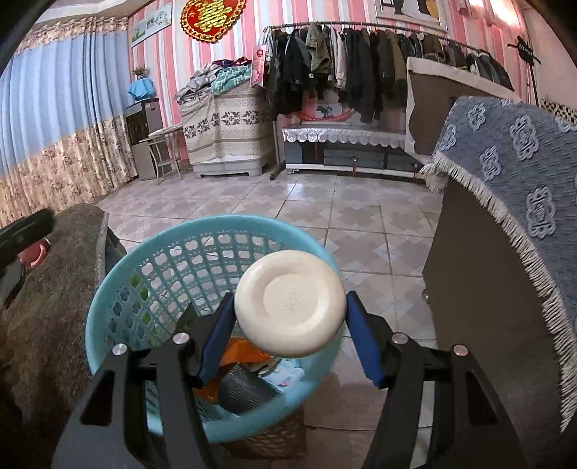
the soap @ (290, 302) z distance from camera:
109 millimeters.
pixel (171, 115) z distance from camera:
2161 millimeters.
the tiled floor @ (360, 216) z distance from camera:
1236 millimeters.
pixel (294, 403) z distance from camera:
99 millimeters.
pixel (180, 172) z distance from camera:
2339 millimeters.
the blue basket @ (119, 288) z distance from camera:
195 millimeters.
